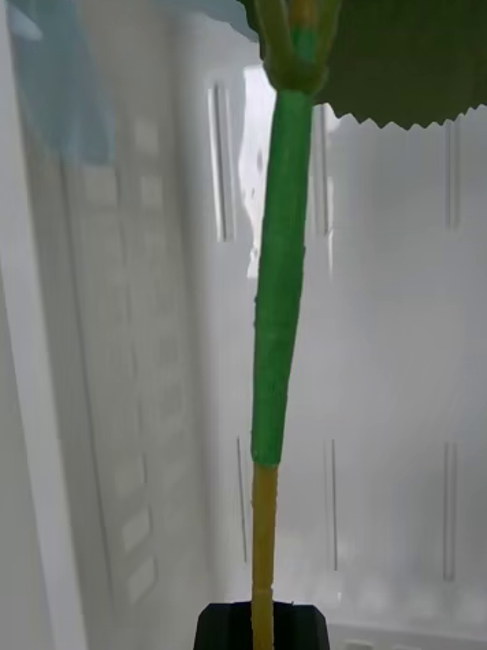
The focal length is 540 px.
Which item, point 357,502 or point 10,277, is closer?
point 10,277

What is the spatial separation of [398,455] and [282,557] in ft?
0.291

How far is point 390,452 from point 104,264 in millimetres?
165

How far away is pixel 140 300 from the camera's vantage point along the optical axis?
0.257 metres

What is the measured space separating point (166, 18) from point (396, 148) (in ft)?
0.425

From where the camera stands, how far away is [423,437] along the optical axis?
10.25 inches

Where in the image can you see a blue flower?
(281, 325)

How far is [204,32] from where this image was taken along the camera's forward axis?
0.268m

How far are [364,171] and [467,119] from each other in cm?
5.0

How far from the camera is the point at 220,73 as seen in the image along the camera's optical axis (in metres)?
0.270

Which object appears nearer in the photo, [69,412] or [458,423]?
[69,412]

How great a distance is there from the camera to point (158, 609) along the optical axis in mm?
255

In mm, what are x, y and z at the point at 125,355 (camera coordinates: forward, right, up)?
(243, -53, -14)

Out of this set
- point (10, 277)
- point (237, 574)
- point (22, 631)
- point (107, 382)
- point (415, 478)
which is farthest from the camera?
point (22, 631)

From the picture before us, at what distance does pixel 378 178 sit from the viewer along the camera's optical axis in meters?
0.255

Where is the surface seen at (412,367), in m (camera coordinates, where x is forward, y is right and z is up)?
(0.259, 0.083, -0.021)

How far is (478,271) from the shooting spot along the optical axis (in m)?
0.246

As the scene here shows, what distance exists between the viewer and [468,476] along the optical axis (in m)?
0.256
